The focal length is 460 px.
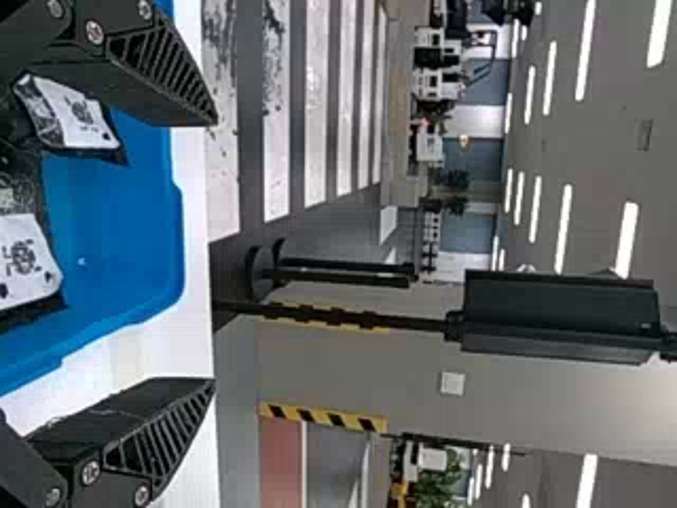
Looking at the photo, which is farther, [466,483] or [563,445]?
[466,483]

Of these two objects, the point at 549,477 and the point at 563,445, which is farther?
the point at 549,477

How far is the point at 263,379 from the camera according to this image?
9.274 ft

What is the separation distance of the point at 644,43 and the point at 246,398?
4.505 meters

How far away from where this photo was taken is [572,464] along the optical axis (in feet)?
16.023

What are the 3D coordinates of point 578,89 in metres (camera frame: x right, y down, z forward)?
(3.232, -2.215, 5.854)

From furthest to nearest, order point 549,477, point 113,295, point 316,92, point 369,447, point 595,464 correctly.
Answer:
1. point 369,447
2. point 549,477
3. point 595,464
4. point 316,92
5. point 113,295

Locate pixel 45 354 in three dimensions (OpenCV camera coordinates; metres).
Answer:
(-0.211, 0.073, 0.350)

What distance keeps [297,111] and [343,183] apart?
146.7 centimetres

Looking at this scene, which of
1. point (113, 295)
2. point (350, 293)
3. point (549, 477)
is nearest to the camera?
point (113, 295)

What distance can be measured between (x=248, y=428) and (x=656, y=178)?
356.8cm

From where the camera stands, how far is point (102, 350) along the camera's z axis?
0.503 meters

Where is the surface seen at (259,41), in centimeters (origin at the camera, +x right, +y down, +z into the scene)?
(-42.1, -114.4, 249.4)

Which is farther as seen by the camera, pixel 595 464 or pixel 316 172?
pixel 595 464

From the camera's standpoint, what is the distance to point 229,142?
2299 mm

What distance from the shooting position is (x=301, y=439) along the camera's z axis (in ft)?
12.444

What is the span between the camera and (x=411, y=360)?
2.567 metres

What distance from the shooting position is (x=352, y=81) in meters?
4.480

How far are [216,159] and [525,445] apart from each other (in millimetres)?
2238

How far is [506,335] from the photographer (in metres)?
1.652

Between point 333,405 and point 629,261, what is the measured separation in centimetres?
296.4

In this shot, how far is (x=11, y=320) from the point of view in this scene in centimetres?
37.3

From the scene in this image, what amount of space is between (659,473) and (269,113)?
3611mm
